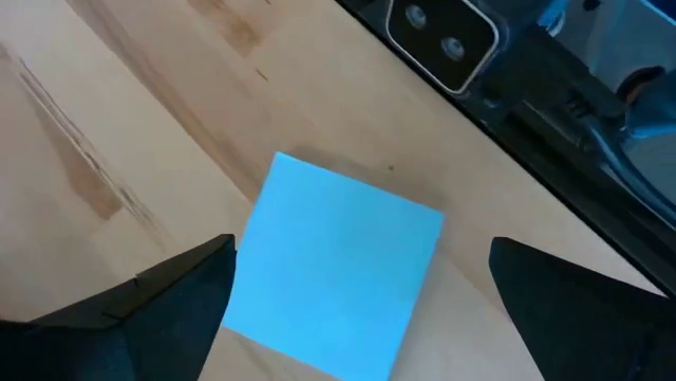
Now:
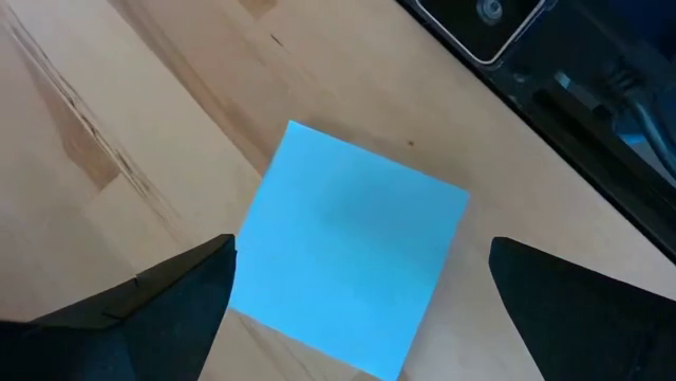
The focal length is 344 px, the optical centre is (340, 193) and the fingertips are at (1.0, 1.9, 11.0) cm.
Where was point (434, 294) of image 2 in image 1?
[415, 308]
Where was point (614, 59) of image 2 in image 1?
[566, 90]
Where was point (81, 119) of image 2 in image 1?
[86, 156]
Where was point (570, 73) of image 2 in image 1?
[532, 100]
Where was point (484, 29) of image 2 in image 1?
[452, 63]
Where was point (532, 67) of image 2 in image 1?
[502, 93]
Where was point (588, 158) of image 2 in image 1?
[556, 175]
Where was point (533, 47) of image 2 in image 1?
[498, 77]
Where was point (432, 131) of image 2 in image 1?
[410, 156]
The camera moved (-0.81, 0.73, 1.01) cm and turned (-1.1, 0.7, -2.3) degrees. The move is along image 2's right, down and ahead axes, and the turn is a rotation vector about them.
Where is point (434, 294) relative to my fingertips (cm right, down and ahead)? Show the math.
Same point in image 1: (415, 308)
Lens distortion: small
With the camera's turn undone = (415, 308) rotated by (1.1, -0.7, 2.3) degrees = (406, 303)
Disparity in x = 406 − 434 = -28 px
Pixels from centre = 406 − 340 = 66 px
Depth = (focal length × move right − pixels from centre × move ahead) ÷ disparity = (344 × (-0.81) − 66 × 1.01) ÷ (-28) = (-278.64 − 66.66) ÷ (-28) = -345.3 ÷ (-28) = 12.3 cm
Right of the camera = (x − centre x) × depth ÷ focal length = (434 − 340) × 12.3 ÷ 344 = 3.4 cm
Down from the camera = (y − centre y) × depth ÷ focal length = (294 − 193) × 12.3 ÷ 344 = 3.6 cm
From the fingertips = (right, down, depth) − fingertips = (3.4, 3.6, 12.3) − (1.0, 1.9, 11.0) = (2.4, 1.7, 1.3) cm
Between the fingers? no
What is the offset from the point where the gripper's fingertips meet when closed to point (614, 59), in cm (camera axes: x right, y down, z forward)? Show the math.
Same point in image 1: (566, 90)
Lens distortion: small
With the camera's turn undone = (566, 90) rotated by (1.1, -0.7, 2.3) degrees = (565, 93)
Disparity in x = 565 − 614 = -49 px
Pixels from centre = 565 − 340 = 225 px
Depth = (focal length × move right − pixels from centre × move ahead) ÷ disparity = (344 × (-0.81) − 225 × 1.01) ÷ (-49) = (-278.64 − 227.25) ÷ (-49) = -505.89 ÷ (-49) = 10.3 cm
Right of the camera = (x − centre x) × depth ÷ focal length = (614 − 340) × 10.3 ÷ 344 = 8.2 cm
Down from the camera = (y − centre y) × depth ÷ focal length = (59 − 193) × 10.3 ÷ 344 = -4.0 cm
From the fingertips = (right, down, depth) − fingertips = (8.2, -4.0, 10.3) − (1.0, 1.9, 11.0) = (7.2, -5.9, -0.7) cm
Between the fingers? no
